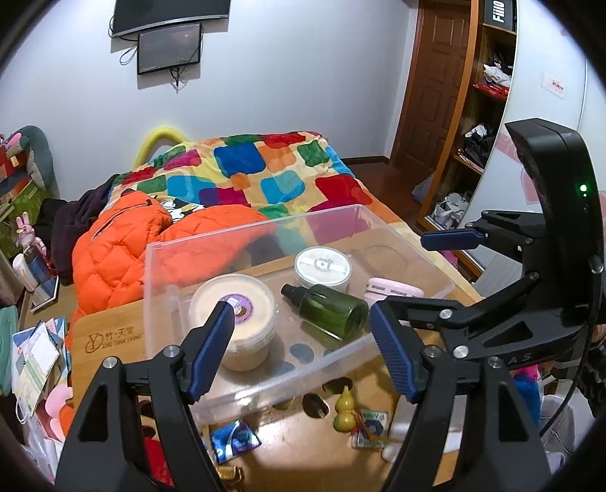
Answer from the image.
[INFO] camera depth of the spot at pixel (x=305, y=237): 281 millimetres
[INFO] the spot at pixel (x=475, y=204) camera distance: 1090 millimetres
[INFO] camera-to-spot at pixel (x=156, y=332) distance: 132 millimetres
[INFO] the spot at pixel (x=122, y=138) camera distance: 1058 millimetres
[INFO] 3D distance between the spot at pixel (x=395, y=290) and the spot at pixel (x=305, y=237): 127 millimetres
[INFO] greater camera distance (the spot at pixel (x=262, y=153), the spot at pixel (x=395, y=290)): the spot at pixel (x=262, y=153)
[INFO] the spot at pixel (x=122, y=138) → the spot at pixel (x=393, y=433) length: 1773 millimetres
